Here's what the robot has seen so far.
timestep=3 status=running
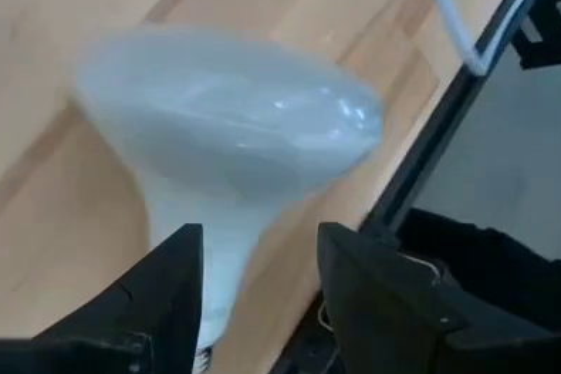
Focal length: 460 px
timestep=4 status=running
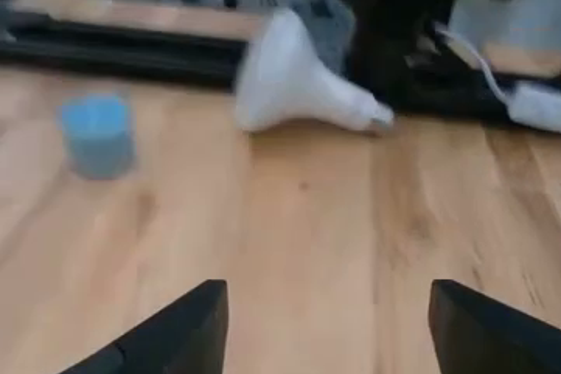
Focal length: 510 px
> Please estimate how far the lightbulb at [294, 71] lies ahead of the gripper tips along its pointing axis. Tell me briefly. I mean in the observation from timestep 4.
28.5 cm forward.
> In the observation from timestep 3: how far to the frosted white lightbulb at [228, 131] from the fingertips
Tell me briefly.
Something like 7.6 cm.
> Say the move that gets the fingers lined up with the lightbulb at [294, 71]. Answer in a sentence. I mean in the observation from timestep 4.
Shift 0.8 cm left and 2.9 cm up.
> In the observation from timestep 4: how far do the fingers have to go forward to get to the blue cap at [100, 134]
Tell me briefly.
Close to 23.4 cm.
